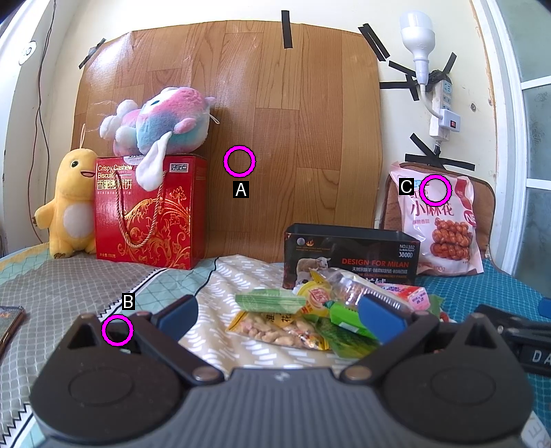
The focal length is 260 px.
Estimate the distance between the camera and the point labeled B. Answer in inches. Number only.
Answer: 3.0
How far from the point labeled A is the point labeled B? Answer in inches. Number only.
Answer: 18.1
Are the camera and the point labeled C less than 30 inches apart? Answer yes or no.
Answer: yes
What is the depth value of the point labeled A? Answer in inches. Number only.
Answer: 19.5
